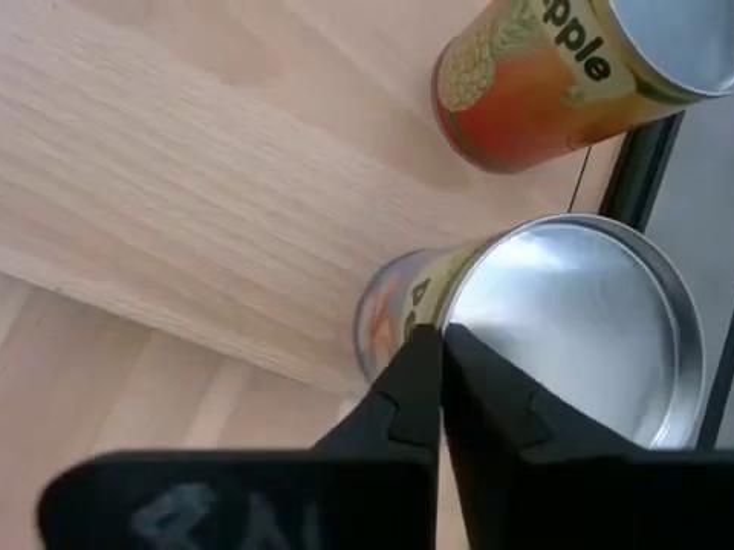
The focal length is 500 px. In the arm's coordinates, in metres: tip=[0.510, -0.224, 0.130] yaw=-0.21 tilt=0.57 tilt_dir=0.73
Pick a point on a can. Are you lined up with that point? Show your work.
Can: pixel (560, 71)
Spot straight below the gripper: (331, 340)
Gap right in the picture ≈ 0.048 m
Gap up in the picture ≈ 0.081 m
Picture right, in the arm's axes = (cos(yaw), sin(yaw)) = (cos(-0.21), sin(-0.21)) = (0.978, -0.208)
Picture up, in the arm's axes = (-sin(yaw), cos(yaw)) = (0.208, 0.978)
Move = gap right × picture right + gap up × picture up = 0.048 × (0.978, -0.208) + 0.081 × (0.208, 0.978) = (0.064, 0.069) m
Target = tip + move = (0.510, -0.224) + (0.064, 0.069) = (0.574, -0.155) m
Distance to move = √(0.064² + 0.069²) = 0.094 m
Lined up (within 0.02 m)? 0.094 ≥ 0.02, so no
